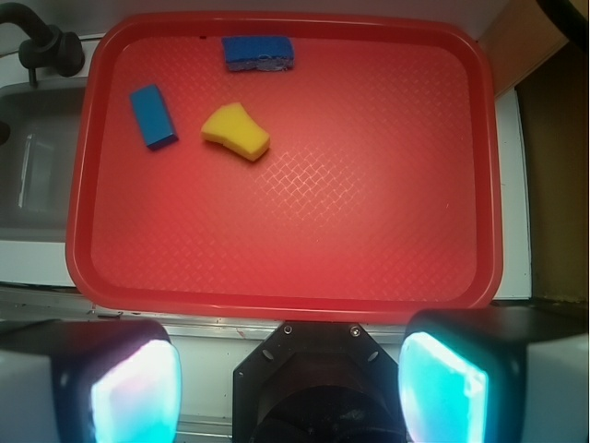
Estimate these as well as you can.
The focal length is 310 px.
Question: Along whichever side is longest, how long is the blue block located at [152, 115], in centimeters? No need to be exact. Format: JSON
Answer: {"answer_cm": 6}

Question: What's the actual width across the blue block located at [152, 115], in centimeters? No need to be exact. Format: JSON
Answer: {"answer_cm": 3}

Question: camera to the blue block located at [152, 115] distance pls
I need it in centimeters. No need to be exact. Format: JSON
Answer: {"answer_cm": 29}

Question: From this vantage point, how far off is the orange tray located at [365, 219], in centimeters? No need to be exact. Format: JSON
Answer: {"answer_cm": 29}

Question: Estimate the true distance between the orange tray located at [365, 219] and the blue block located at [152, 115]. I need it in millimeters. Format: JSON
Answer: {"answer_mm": 229}

